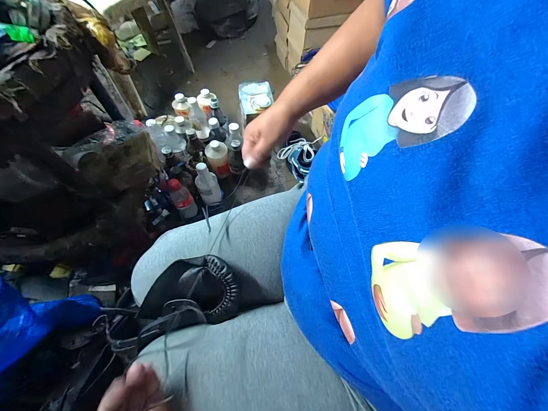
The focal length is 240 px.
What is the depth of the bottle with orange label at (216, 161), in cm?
82.3
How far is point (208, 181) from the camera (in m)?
0.724
